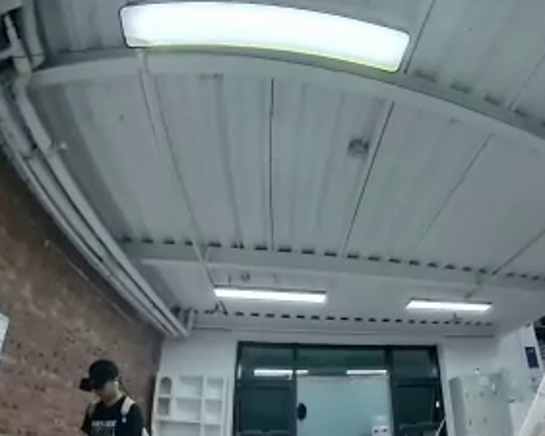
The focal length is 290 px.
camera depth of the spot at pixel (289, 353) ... 435.8 centimeters
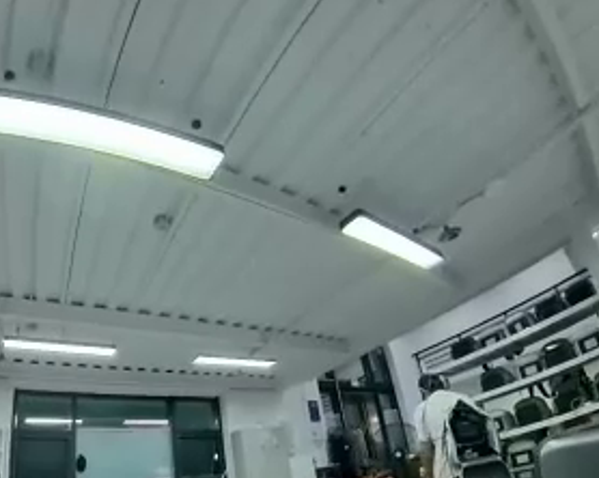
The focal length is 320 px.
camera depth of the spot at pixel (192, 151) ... 156.0 centimeters
